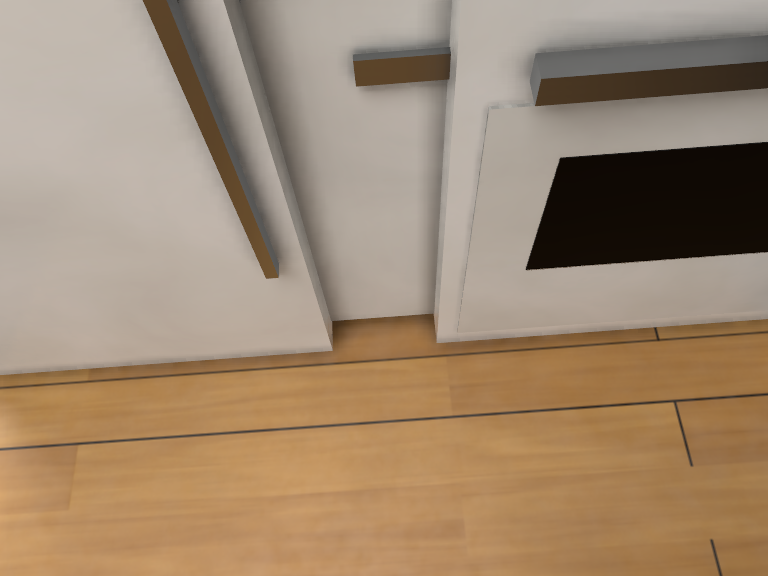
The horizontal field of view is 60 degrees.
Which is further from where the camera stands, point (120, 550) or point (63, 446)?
point (63, 446)

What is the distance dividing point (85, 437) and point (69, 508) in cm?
13.8

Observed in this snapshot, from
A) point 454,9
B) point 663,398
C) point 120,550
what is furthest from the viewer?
point 663,398

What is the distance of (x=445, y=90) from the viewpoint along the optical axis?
81.6cm

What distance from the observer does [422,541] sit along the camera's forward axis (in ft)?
4.029

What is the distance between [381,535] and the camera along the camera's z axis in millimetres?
1236

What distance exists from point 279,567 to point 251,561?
0.177 feet

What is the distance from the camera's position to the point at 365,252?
116.1cm

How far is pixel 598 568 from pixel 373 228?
73.3 centimetres

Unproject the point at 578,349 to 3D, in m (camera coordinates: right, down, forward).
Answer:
(0.405, 0.128, 1.382)

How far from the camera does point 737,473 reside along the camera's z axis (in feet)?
4.125

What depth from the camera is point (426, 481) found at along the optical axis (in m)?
1.276

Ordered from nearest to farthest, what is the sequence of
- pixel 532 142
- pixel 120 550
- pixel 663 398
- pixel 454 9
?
pixel 454 9 < pixel 532 142 < pixel 120 550 < pixel 663 398

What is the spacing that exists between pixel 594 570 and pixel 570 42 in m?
0.936

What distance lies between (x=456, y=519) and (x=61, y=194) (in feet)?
2.861

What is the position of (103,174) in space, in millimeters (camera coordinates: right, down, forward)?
(-349, -141, 826)

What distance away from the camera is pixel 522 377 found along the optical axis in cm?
136.0

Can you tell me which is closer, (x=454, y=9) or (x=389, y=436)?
(x=454, y=9)

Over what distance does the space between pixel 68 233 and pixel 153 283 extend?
17.8cm

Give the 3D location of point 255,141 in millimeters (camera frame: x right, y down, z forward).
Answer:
(-153, -174, 788)

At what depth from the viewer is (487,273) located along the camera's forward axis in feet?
3.669

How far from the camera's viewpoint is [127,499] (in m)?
1.286

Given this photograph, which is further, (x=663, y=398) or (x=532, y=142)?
(x=663, y=398)
